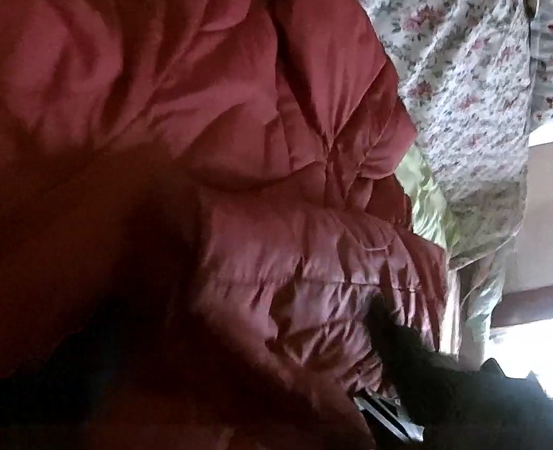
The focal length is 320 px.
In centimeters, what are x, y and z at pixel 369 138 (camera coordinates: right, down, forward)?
(8.5, -7.7, 27.7)

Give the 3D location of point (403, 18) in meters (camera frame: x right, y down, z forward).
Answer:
(0.158, -0.244, 0.309)

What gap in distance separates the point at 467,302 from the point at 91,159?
175.0 centimetres

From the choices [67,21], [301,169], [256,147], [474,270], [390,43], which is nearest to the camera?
[67,21]

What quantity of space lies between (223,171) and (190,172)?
21 millimetres

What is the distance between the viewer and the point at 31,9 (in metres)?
0.055

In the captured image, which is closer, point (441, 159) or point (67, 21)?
point (67, 21)

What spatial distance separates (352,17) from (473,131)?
0.506m

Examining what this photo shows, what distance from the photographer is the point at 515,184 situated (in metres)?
0.800

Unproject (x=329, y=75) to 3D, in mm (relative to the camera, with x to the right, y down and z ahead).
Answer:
(39, -105, 211)

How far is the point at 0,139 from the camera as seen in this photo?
0.192 ft

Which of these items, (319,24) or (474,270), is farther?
(474,270)

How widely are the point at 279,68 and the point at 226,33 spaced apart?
6.2cm

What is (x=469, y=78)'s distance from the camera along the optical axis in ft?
1.359

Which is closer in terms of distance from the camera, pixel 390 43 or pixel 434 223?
pixel 390 43

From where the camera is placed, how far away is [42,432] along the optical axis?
0.043 m

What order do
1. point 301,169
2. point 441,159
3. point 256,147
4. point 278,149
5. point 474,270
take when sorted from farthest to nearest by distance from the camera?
point 474,270
point 441,159
point 301,169
point 278,149
point 256,147

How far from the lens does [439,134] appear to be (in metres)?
0.550

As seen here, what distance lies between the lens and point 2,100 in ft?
0.184

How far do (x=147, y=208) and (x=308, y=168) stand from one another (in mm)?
145

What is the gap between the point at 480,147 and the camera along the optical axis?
0.620m

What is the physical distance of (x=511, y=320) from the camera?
165.7 centimetres

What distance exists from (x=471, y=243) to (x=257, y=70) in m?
0.946
